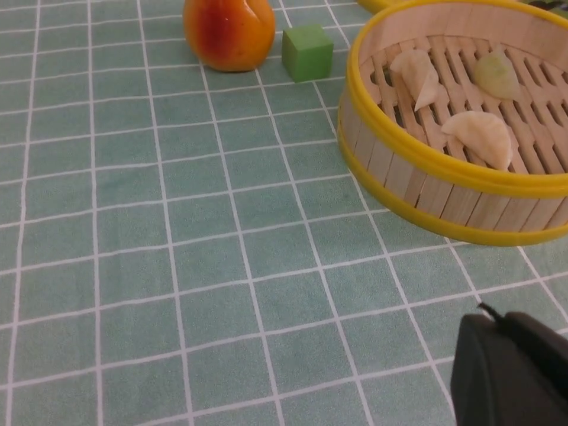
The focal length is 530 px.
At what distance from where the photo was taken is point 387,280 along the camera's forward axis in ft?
1.153

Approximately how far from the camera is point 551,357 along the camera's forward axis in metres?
0.093

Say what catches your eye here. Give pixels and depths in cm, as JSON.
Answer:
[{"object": "steamer", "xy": [491, 195], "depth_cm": 33.7}]

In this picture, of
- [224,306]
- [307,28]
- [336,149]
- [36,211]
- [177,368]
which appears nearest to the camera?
[177,368]

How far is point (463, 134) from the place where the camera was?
391 millimetres

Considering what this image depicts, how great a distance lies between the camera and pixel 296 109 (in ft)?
1.505

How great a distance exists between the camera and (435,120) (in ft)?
1.392

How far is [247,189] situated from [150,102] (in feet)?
0.423

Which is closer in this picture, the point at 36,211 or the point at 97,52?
the point at 36,211

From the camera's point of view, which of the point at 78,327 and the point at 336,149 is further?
the point at 336,149

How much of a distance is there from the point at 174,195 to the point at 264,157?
78 millimetres

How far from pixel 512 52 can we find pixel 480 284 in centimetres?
23.6

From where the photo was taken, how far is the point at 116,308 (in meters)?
0.330

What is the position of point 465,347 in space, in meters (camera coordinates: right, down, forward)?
(0.036, 0.027, 0.107)

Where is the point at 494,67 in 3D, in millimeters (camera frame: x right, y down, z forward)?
(170, -117, 433)

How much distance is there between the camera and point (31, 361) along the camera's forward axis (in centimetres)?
30.7

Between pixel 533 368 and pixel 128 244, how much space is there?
31.0 centimetres

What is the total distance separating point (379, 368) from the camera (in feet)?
1.023
